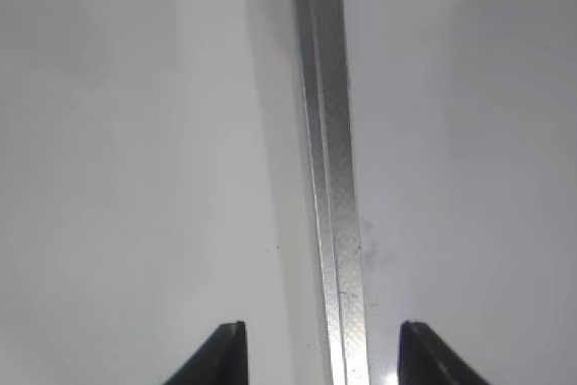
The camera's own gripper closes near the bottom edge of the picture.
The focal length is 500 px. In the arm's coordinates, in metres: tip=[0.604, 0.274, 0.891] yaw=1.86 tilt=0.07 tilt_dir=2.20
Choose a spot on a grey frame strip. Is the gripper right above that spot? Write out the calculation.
Grey frame strip: at (322, 35)
Spot straight below the gripper: (309, 248)
Offset right in the image: about 0.004 m
Offset up in the image: about 0.077 m
Image right, in the arm's axes = (cos(yaw), sin(yaw)) = (cos(1.86), sin(1.86)) = (-0.285, 0.958)
Image up, in the arm's axes = (-sin(yaw), cos(yaw)) = (-0.958, -0.285)
Move = offset right * image right + offset up * image up = 0.004 * (-0.285, 0.958) + 0.077 * (-0.958, -0.285) = (-0.075, -0.018) m
New position = tip + move = (0.604, 0.274) + (-0.075, -0.018) = (0.529, 0.256) m
Distance to move = sqrt((-0.075)^2 + (-0.018)^2) = 0.077 m
Lined up (within 0.02 m)? 0.077 >= 0.02, so no
